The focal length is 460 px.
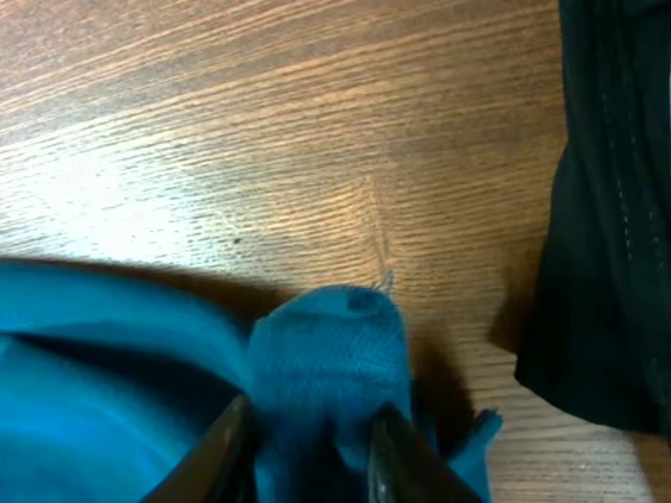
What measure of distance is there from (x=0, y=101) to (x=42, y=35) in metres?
0.036

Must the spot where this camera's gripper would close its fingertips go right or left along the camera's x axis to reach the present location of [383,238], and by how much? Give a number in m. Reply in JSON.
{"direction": "right", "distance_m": 0.021}

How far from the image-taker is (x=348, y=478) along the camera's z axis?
8.3cm

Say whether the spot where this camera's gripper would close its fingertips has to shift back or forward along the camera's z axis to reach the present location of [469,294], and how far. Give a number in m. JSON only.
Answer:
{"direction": "forward", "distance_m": 0.064}

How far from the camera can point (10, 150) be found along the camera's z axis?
19.8 centimetres

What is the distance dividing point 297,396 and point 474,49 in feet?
0.416

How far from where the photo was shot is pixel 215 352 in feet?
0.575

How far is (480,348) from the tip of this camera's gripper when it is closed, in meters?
0.084

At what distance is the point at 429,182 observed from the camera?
0.157m

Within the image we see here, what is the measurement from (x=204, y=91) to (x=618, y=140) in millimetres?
140

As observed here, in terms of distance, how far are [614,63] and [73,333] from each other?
218mm

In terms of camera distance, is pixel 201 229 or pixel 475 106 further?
pixel 201 229

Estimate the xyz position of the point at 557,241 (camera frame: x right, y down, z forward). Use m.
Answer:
(0.066, -0.003, 0.137)

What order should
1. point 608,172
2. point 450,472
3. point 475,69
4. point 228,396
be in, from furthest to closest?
point 228,396 → point 475,69 → point 608,172 → point 450,472

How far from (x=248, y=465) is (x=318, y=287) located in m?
0.093

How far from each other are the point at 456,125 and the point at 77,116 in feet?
0.509

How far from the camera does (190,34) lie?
17.2 centimetres

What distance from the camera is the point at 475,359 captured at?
0.526 ft

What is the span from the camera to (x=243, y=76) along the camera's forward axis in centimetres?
16.9

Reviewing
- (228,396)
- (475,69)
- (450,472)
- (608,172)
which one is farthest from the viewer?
(228,396)

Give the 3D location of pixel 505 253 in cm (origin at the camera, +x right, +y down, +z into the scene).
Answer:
(5.7, 0.1, 15.4)

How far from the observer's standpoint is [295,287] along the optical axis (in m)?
0.173

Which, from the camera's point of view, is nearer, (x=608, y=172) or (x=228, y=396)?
(x=608, y=172)

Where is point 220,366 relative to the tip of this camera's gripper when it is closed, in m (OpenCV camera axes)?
(-0.042, 0.011, 0.082)

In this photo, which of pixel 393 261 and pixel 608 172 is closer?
pixel 608 172

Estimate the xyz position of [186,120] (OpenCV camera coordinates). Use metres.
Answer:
(-0.059, -0.051, 0.176)

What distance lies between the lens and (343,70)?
160 mm
